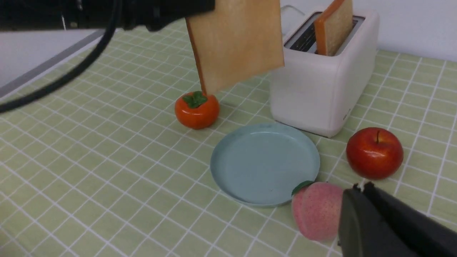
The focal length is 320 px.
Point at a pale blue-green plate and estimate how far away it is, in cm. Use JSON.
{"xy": [265, 155], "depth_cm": 57.8}
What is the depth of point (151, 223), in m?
0.513
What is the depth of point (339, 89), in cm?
49.7
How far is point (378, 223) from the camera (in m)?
0.086
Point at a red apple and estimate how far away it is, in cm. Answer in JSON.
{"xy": [373, 147], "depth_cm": 47.5}
